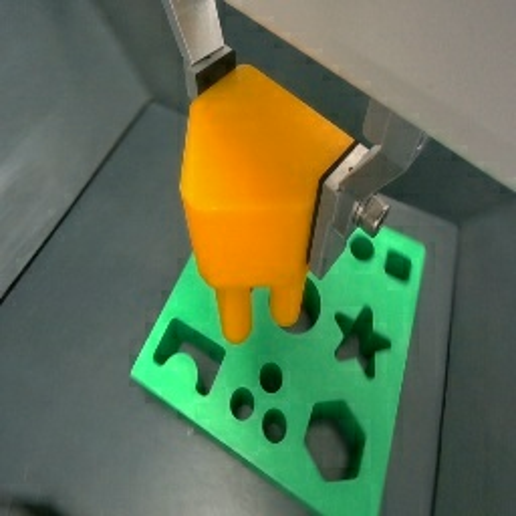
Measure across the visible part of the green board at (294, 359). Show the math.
Actual span ≈ 23.9 cm
Edge pixels: (150, 334), (402, 379)
Span in pixels = √((402 − 150)² + (379 − 334)²) = 256 px
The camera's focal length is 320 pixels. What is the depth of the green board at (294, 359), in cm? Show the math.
Distance from the camera = focal length × actual span ÷ span in pixels = 320 × 23.9 ÷ 256 = 29.9 cm
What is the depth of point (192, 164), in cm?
11.7
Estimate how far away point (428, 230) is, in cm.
41.2
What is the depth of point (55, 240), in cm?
41.5
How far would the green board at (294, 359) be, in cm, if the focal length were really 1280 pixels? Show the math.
Distance from the camera = focal length × actual span ÷ span in pixels = 1280 × 23.9 ÷ 256 = 119.5 cm
